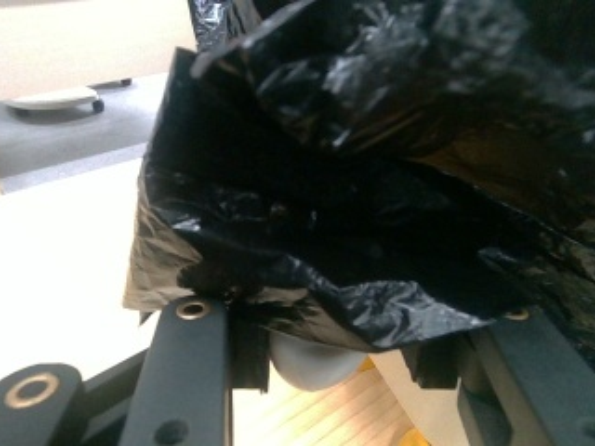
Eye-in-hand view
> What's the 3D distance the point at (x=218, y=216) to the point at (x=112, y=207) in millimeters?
approximately 378 mm
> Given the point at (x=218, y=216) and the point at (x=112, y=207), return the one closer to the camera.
the point at (x=218, y=216)
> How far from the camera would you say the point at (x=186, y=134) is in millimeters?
approximately 60 mm
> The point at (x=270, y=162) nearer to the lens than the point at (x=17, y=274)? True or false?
true
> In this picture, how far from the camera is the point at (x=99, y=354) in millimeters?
approximately 274 mm
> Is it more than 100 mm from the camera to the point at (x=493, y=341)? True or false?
false
